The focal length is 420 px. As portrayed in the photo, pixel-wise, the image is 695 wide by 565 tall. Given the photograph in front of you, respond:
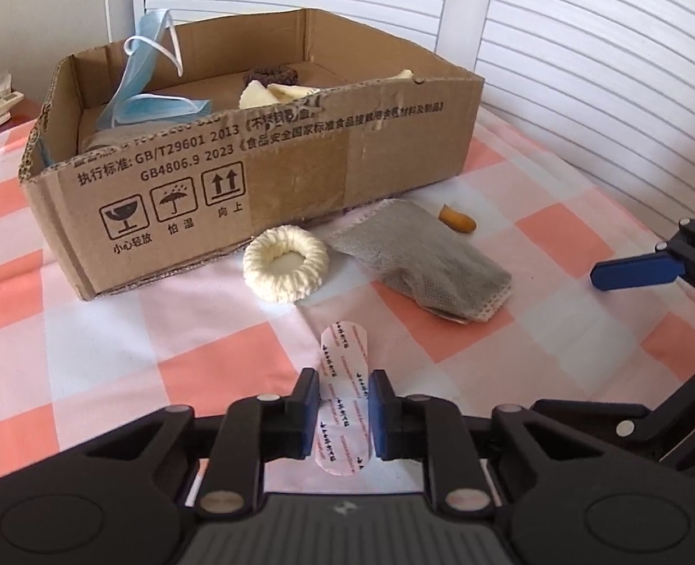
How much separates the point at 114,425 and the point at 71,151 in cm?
20.0

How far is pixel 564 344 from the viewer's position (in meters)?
0.192

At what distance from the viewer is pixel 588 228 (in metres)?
0.259

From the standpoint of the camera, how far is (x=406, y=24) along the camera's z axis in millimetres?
460

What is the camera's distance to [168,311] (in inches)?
7.38

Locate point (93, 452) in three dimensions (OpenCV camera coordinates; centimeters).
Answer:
(-5.2, 3.5, 6.9)

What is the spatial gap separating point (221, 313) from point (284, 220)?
0.201 ft

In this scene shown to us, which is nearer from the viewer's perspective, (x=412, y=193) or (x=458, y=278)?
(x=458, y=278)

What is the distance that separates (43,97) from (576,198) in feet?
3.304

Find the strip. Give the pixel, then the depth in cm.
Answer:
(344, 369), 16.9 cm

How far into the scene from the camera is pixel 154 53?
0.252m

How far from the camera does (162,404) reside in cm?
15.6

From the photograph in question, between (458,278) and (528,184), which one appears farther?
(528,184)

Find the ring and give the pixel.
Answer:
(285, 262)

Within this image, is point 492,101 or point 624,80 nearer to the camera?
point 624,80

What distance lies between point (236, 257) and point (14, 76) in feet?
2.822

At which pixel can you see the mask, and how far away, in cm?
(130, 79), 24.8 cm

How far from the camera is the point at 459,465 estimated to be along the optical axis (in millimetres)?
71

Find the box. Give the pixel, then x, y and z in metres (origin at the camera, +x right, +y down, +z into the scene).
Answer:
(294, 167), at (-0.026, -0.056, 0.198)

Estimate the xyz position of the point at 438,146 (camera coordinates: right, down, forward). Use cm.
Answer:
(5.5, -8.2, 24.1)

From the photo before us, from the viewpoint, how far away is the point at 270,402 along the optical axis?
105 mm
